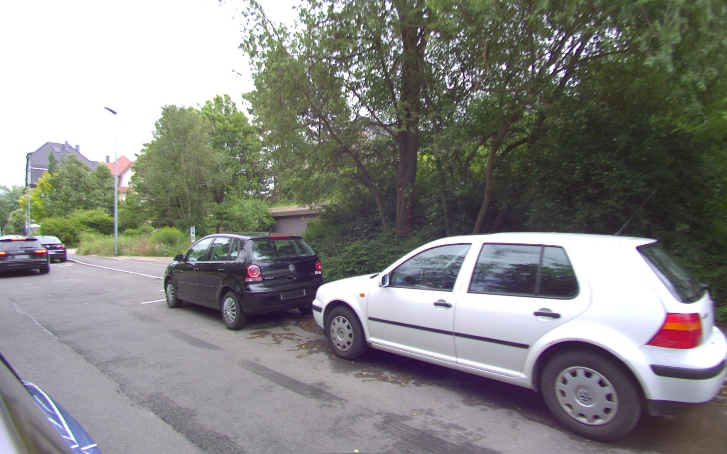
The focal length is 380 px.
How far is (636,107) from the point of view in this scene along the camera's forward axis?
5325mm

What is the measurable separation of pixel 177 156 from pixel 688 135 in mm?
27401

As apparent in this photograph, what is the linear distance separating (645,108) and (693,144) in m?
0.90

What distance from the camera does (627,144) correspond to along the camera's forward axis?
18.5 feet

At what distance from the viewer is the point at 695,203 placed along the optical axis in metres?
5.56

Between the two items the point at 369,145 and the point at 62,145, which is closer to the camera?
the point at 369,145

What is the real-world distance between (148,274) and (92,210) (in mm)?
35227

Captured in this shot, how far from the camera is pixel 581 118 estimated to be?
5.77m

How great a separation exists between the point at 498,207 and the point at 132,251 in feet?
66.2

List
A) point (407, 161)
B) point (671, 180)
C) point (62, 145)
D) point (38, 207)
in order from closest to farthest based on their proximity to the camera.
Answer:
point (671, 180), point (407, 161), point (38, 207), point (62, 145)

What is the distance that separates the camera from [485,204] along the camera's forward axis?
786 centimetres

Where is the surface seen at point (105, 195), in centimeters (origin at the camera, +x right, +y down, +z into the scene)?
(-3363, -392, 5044)

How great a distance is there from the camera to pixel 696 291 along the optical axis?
2435 millimetres

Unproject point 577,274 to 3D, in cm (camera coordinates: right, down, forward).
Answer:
(183, 39, 315)

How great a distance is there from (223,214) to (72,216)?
25129 mm

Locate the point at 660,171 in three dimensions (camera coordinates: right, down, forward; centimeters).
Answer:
(420, -74, 525)

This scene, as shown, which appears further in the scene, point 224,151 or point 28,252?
point 224,151

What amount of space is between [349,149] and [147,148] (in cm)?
2604

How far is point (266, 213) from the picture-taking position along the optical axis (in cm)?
2707

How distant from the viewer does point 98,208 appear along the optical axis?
40993 millimetres

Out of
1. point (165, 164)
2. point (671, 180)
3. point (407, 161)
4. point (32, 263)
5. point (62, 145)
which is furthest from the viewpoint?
point (62, 145)

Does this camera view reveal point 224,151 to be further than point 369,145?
Yes

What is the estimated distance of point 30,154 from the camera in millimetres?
62818
